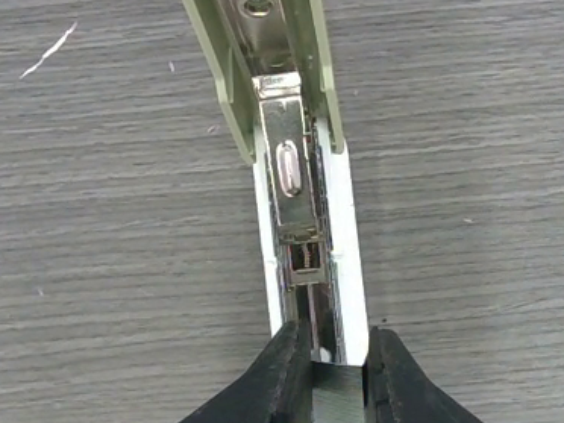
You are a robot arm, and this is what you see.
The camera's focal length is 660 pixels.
Question: What distance is the spot at (65,211) from the camera at in m? No need to be exact.
Answer: 0.22 m

Question: Please verify whether the lens is less than 0.4 m from the spot at (563,375).
Answer: yes

Question: Need the closer of the spot at (244,399) and the spot at (508,206) to the camera.
Answer: the spot at (244,399)

Question: Please tell me the depth of the spot at (367,41) as seen from the camera. I need it in m. No need to be exact.
Answer: 0.21 m

Question: How far off is the spot at (288,8) from whoever took this picture in m? No need to be exact.
Answer: 0.14 m

Question: i need the depth for the spot at (143,358)
I need it in m. No need to be exact.
Answer: 0.21 m

